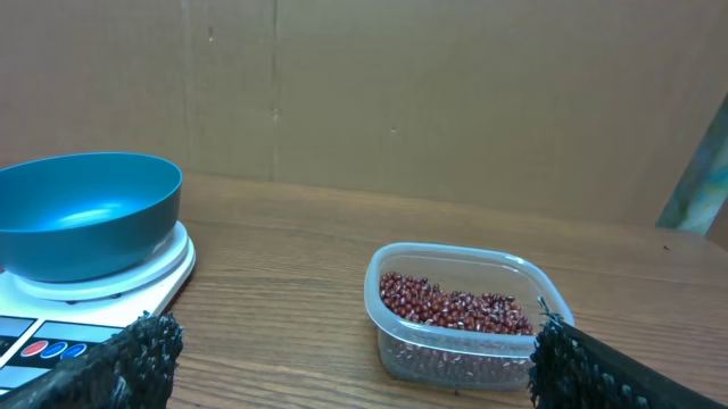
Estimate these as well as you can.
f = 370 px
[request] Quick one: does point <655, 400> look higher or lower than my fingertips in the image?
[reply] In the image, point <655, 400> appears lower than the fingertips.
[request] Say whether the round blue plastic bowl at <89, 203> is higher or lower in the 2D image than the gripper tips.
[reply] In the 2D image, the round blue plastic bowl at <89, 203> appears higher than the gripper tips.
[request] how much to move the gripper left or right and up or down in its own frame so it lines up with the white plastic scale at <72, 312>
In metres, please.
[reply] Move the gripper 0.237 m left and 0.136 m down.
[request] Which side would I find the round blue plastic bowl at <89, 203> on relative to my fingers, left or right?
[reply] Left!
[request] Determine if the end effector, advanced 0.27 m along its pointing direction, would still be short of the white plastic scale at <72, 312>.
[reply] No
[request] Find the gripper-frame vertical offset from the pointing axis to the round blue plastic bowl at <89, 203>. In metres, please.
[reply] It's 0.097 m down.
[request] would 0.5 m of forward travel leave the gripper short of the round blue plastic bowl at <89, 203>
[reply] No
